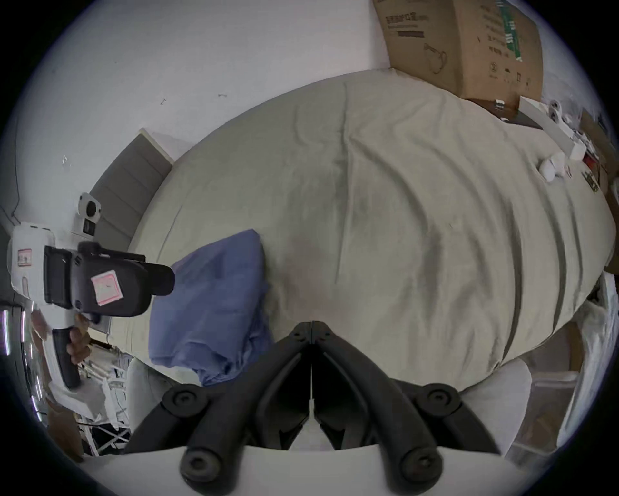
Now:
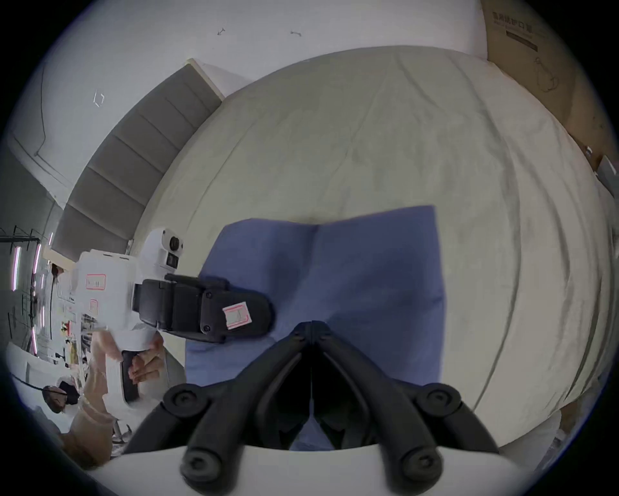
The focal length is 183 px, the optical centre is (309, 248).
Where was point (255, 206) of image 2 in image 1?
[189, 252]
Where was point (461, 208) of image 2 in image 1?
[296, 218]
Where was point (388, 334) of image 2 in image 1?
[248, 307]
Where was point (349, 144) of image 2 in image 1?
[238, 198]
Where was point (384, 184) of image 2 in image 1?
[251, 219]
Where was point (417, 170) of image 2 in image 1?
[272, 203]
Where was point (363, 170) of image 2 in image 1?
[242, 214]
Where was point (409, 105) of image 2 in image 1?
[283, 151]
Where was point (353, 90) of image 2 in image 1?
[252, 149]
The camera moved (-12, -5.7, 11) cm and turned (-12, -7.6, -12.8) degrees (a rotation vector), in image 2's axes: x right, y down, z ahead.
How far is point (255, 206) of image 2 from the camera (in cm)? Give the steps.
In image 1: (189, 252)
Lens distortion: too large to triangulate
Depth by eye ≈ 24.2 cm
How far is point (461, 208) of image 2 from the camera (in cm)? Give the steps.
In image 1: (296, 218)
Lens distortion: too large to triangulate
Depth by eye ≈ 13.8 cm
